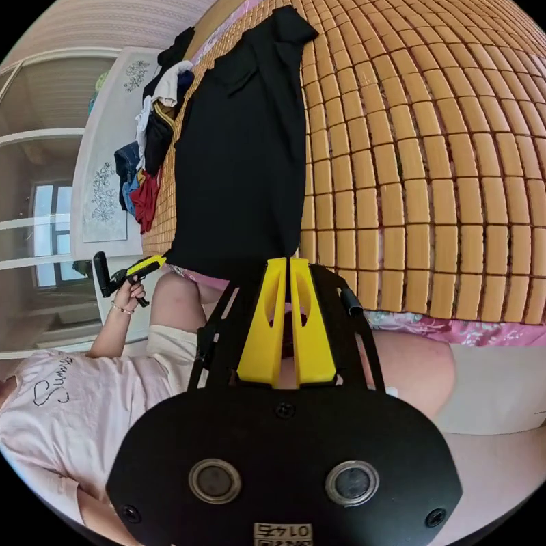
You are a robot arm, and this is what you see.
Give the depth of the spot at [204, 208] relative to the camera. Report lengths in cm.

35.2 cm.

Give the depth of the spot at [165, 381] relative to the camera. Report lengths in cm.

33.2 cm.

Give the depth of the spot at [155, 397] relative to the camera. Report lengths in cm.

29.6 cm.

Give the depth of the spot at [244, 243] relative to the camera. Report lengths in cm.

28.2 cm.

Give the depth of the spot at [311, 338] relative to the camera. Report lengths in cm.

7.1 cm.

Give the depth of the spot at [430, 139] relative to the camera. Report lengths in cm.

10.2 cm.

